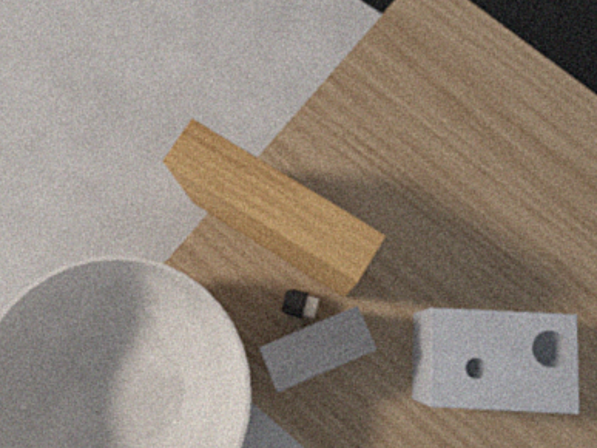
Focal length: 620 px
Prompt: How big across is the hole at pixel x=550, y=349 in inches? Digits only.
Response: 1.0

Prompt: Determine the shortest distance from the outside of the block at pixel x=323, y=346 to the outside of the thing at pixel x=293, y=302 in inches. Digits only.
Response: 0.2

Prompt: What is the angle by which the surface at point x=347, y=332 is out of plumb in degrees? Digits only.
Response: 90

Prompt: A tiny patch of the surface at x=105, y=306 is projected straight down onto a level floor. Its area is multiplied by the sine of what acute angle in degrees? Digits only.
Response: 47

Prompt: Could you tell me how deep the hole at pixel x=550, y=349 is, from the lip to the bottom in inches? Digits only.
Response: 1.0

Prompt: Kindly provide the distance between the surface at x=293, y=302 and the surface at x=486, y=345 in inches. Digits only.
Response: 5.8

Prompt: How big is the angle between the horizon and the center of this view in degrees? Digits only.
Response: 79

